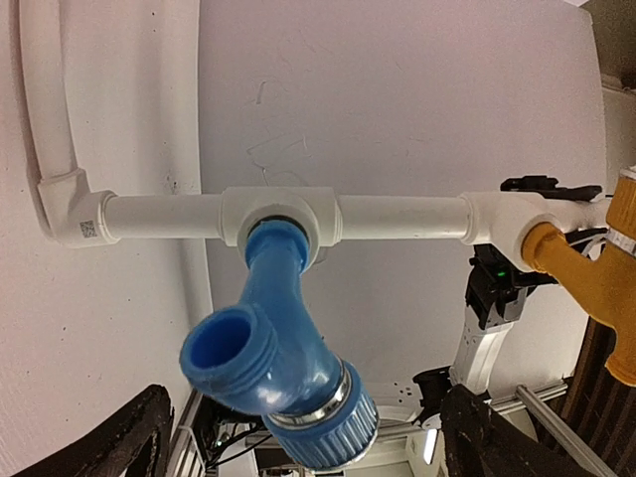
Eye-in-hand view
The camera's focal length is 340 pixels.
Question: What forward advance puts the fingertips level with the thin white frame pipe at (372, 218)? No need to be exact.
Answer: Around 11 cm

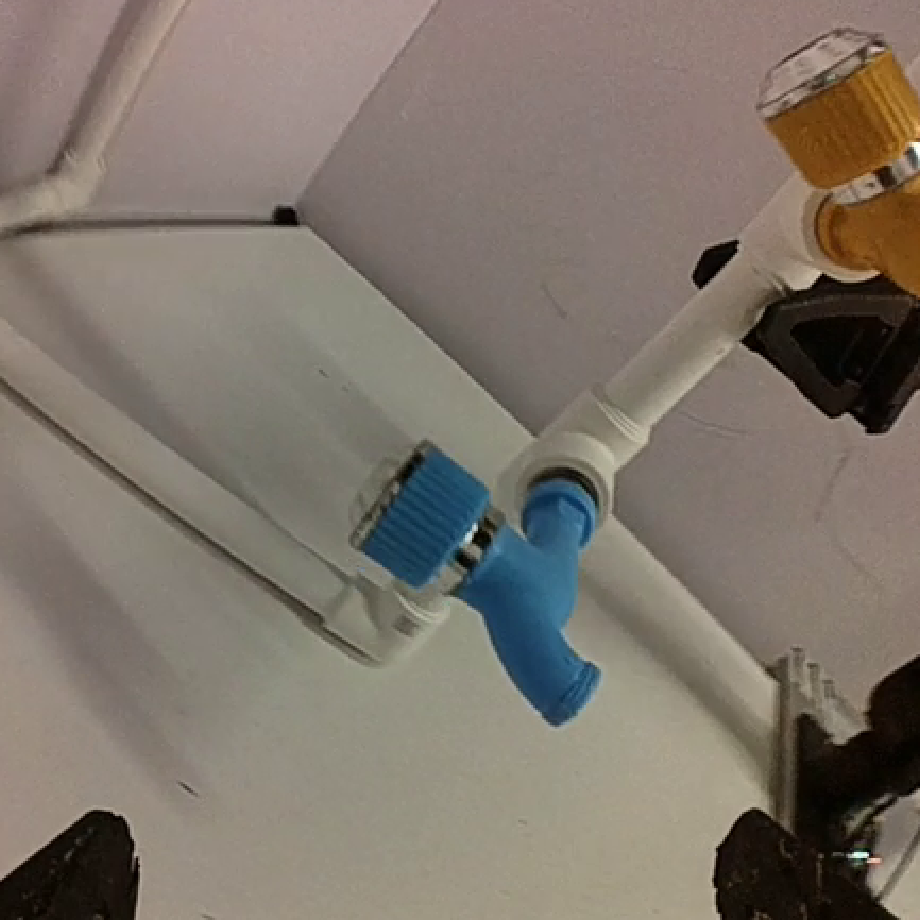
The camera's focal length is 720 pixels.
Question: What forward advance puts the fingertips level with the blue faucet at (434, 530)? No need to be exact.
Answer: Around 11 cm

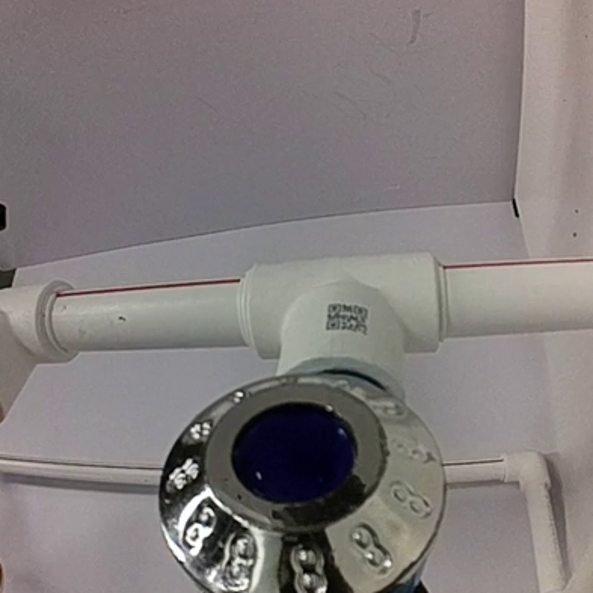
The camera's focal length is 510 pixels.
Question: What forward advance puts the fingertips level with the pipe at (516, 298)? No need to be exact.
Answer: Around 8 cm

